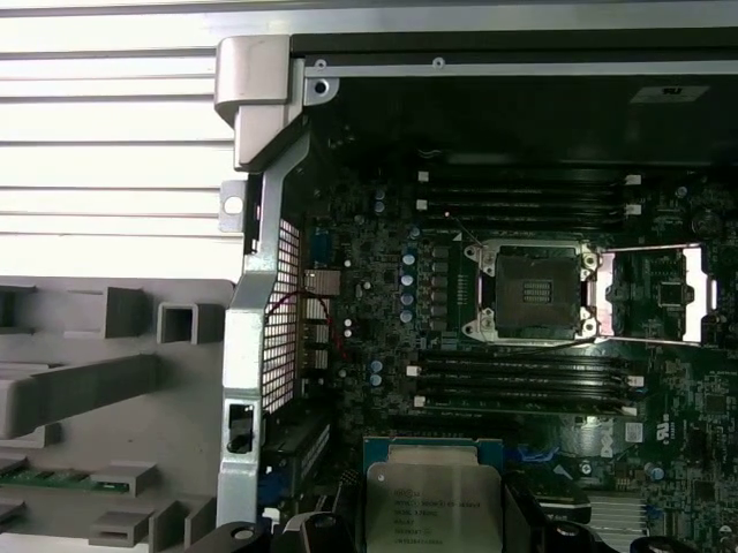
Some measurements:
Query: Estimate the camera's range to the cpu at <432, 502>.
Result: Approximately 13.4 cm.
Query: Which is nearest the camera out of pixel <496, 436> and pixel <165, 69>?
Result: Pixel <496, 436> is closer to the camera.
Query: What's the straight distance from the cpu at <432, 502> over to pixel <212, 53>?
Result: roughly 38.3 cm
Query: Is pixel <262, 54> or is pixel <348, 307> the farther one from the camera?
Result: It's pixel <348, 307>.
